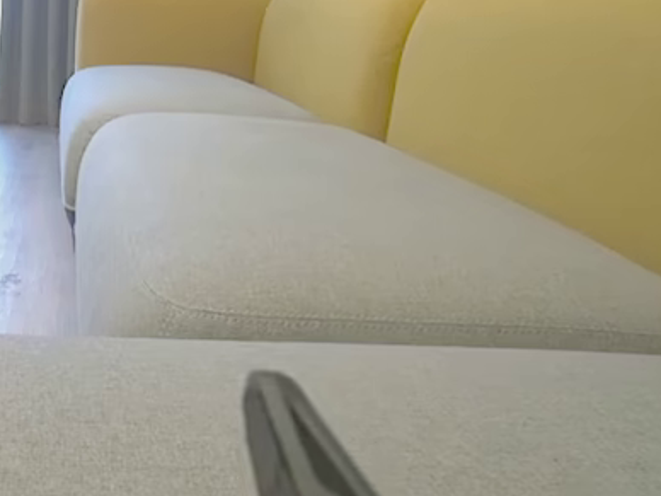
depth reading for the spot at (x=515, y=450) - 41.1 cm
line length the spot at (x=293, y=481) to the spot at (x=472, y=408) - 37.8 cm
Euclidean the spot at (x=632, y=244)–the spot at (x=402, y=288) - 41.4 cm
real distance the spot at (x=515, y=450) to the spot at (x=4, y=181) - 236.0 cm
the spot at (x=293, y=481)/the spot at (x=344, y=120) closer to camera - The spot at (x=293, y=481)
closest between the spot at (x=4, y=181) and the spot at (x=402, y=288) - The spot at (x=402, y=288)
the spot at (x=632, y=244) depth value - 108.2 cm
